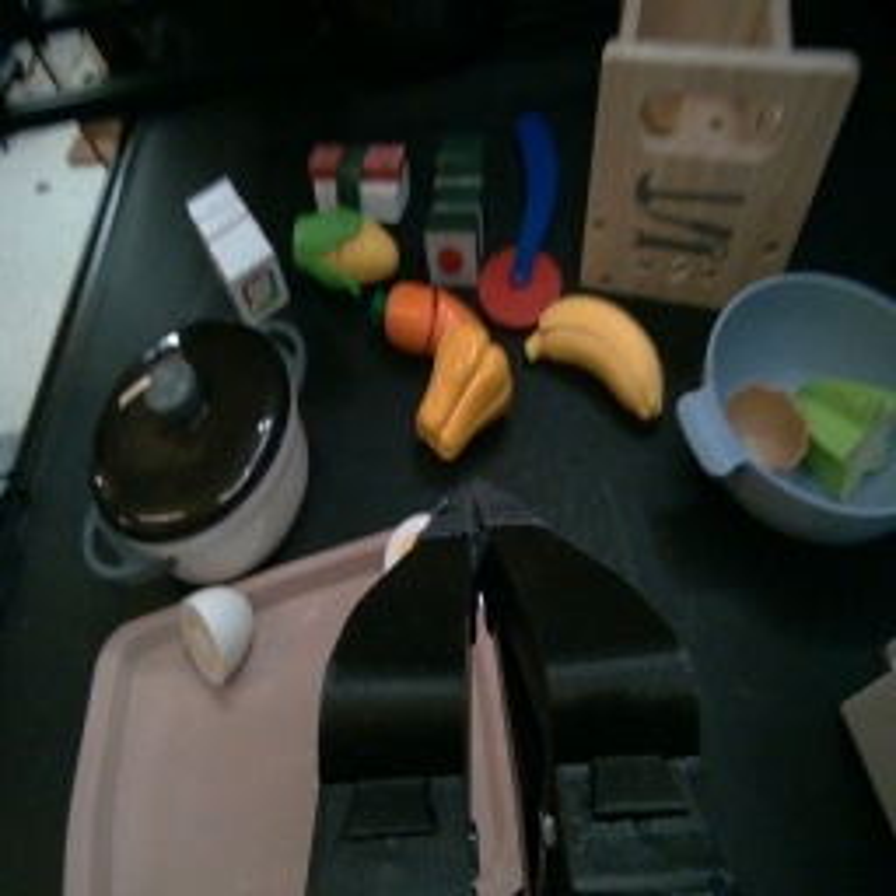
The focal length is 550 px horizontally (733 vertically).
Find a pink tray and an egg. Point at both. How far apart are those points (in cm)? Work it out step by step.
Pink tray: pixel (159, 789), depth ≈ 27.1 cm
Egg: pixel (218, 631), depth ≈ 27.8 cm
Gap across the image ≈ 6.4 cm
Depth gap = 27.8 - 27.1 = 0.7 cm
Total distance = sqrt(gap across the image^2 + depth gap^2) = sqrt(6.4^2 + 0.7^2) = 6.4 cm
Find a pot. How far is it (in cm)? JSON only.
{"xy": [194, 439], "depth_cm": 28.7}
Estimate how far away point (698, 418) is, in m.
0.29
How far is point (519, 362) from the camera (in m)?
0.38
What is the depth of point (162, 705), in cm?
29.1
